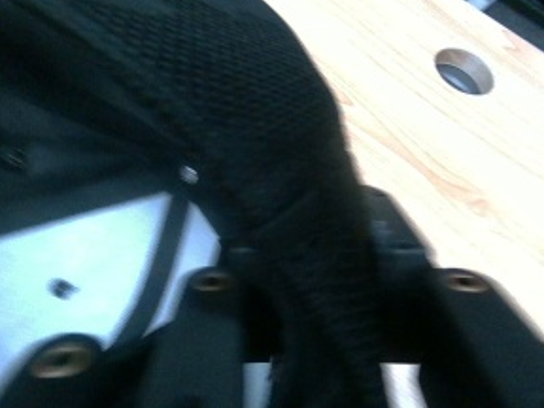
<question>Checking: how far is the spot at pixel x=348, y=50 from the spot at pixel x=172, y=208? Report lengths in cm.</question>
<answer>18.2 centimetres</answer>
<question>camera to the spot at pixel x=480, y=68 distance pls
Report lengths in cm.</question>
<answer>31.9 centimetres</answer>
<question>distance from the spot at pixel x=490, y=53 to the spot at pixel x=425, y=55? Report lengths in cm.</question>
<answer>6.2 centimetres</answer>
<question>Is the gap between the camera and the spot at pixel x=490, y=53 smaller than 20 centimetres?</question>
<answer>no</answer>
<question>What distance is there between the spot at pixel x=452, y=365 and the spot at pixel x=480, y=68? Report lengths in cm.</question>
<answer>31.7 centimetres</answer>
